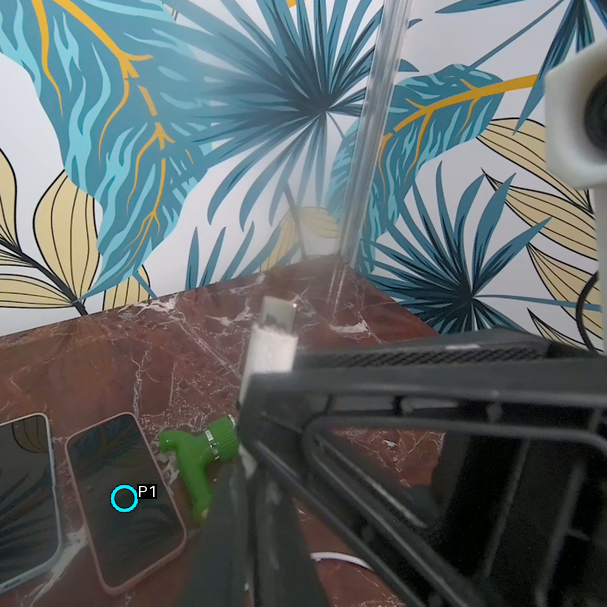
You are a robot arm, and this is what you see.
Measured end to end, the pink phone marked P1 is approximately 0.15 m.
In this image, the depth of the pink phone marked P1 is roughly 0.36 m.
